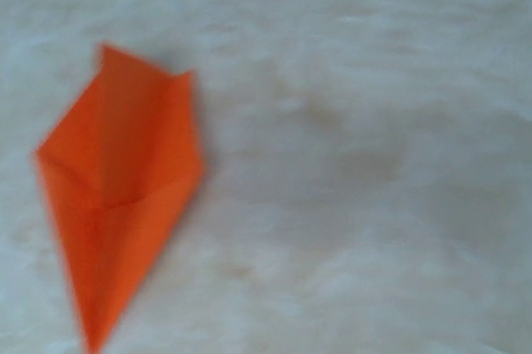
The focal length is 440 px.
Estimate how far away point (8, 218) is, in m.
0.30
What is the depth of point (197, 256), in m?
0.29
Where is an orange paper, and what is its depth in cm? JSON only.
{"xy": [120, 162], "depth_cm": 29.2}
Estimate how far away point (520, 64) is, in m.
0.34
